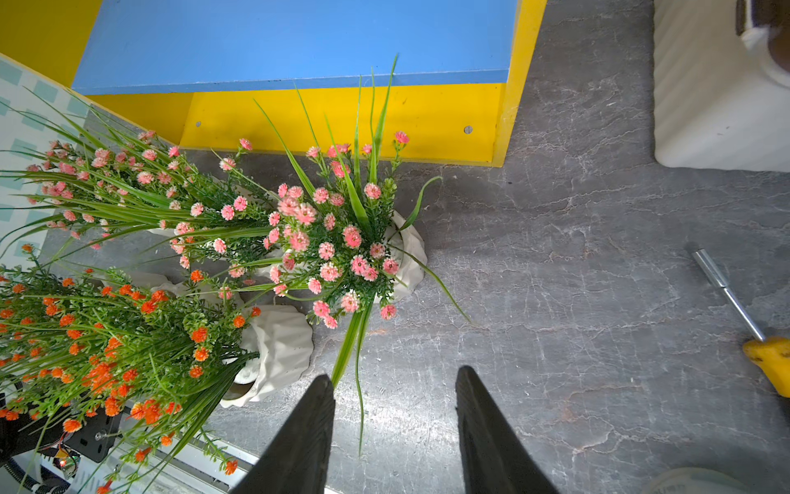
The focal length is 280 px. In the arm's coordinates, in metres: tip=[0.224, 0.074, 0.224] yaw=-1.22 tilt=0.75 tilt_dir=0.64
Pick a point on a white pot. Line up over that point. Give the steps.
White pot: pixel (278, 333)
Where the gripper would land: (442, 341)
Offset right in the picture: about -0.164 m
Offset up in the picture: about 0.007 m
Picture right, in the arm's axes = (cos(yaw), sin(yaw)) = (cos(-1.22), sin(-1.22)) = (0.344, -0.939)
Picture up, in the arm's axes = (-sin(yaw), cos(yaw)) = (0.939, 0.344)
Move = offset right * picture right + offset up * picture up = -0.164 * (0.344, -0.939) + 0.007 * (0.939, 0.344) = (-0.050, 0.156) m
New position = tip + move = (0.224, 0.074) + (-0.050, 0.156) = (0.174, 0.230) m
Distance to move = sqrt((-0.050)^2 + 0.156^2) = 0.164 m
Lined up before the move (within 0.02 m)? 0.164 >= 0.02, so no
